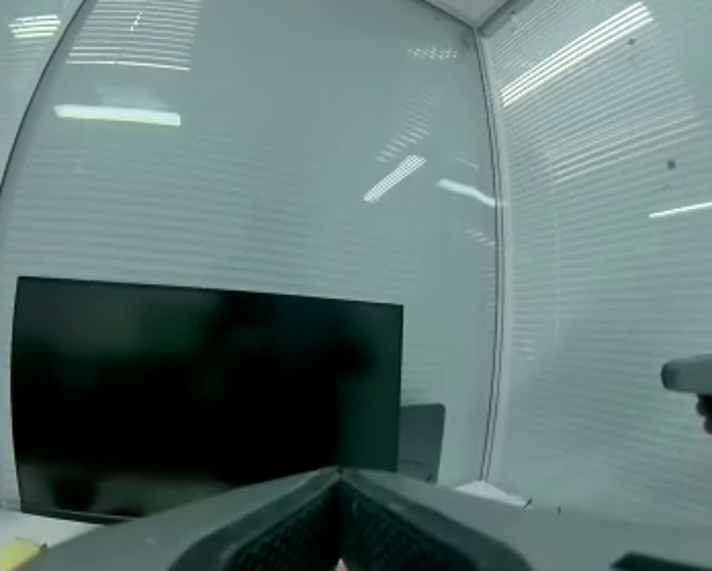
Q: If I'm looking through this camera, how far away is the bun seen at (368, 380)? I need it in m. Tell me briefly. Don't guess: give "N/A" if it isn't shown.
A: N/A
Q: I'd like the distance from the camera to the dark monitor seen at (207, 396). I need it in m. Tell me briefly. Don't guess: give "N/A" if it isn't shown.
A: In camera coordinates, the dark monitor seen at (207, 396) has a depth of 0.385 meters.
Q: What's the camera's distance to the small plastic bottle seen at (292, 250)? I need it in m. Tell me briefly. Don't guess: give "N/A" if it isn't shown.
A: N/A
